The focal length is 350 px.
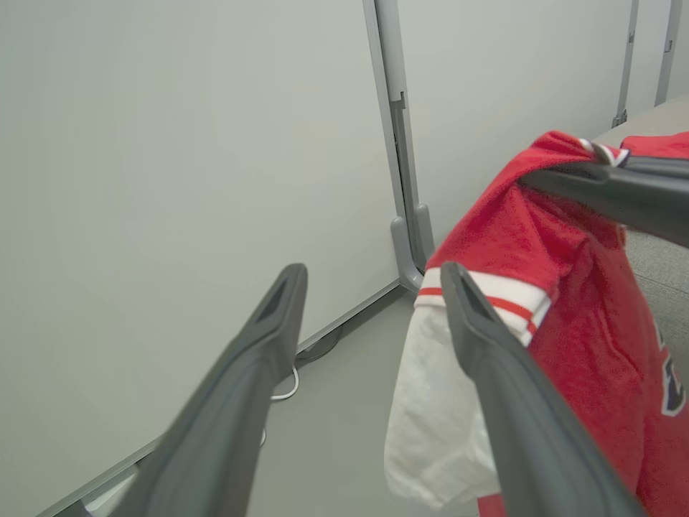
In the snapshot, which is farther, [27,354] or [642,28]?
[642,28]

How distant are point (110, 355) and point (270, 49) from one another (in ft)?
1.734

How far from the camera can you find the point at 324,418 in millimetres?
691

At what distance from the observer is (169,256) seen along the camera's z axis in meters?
0.569

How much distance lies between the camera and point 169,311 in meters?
0.597

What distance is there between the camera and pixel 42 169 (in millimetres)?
454

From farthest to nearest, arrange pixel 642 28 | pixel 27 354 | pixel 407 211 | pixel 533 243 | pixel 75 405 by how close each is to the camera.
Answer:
pixel 642 28
pixel 407 211
pixel 75 405
pixel 27 354
pixel 533 243

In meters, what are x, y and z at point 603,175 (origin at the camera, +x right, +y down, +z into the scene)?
(0.082, -0.026, 0.101)

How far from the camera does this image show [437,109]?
0.752 meters

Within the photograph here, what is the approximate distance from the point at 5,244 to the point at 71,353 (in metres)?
0.177

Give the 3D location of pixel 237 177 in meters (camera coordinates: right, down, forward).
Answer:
(-0.170, -0.132, 0.582)

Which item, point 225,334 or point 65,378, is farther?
point 225,334

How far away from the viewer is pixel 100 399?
1.919ft

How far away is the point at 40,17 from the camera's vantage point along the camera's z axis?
40.3 centimetres

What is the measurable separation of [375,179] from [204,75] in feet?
1.178

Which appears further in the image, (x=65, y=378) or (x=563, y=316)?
(x=65, y=378)

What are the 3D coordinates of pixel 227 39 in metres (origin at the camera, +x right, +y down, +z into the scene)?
(-0.167, -0.314, 0.508)

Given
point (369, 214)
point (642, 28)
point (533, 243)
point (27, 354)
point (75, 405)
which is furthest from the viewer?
point (642, 28)

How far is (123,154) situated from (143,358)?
0.321 meters

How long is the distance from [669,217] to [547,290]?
41mm

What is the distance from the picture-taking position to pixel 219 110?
21.07 inches

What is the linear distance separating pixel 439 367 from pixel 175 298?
562 millimetres

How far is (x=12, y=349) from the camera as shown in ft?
1.638
